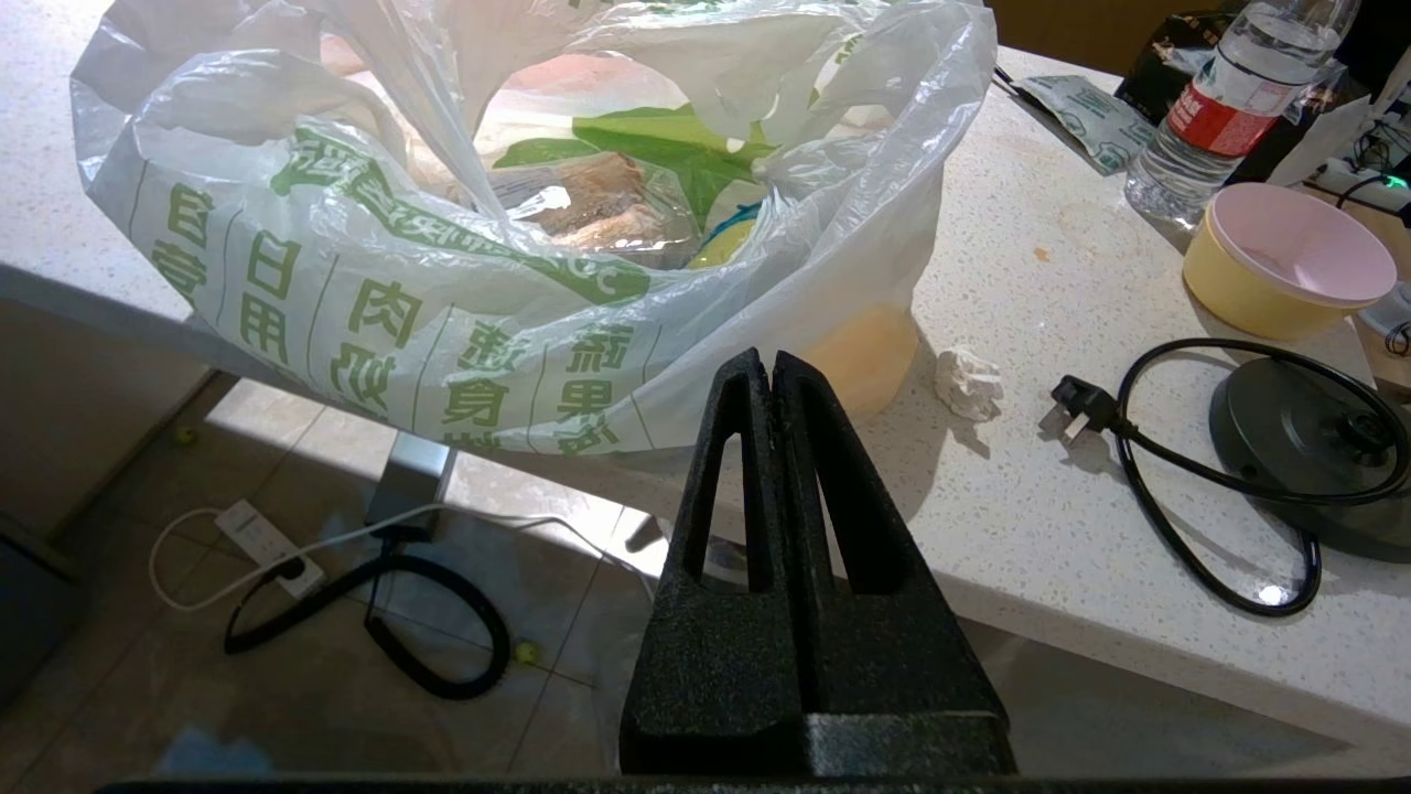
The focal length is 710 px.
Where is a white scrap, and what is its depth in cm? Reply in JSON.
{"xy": [967, 376], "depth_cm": 42.3}
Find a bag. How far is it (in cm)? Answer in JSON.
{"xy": [507, 340], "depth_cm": 31.6}
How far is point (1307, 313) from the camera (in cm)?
45.9
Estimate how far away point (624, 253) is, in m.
0.437
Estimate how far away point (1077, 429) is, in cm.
40.9
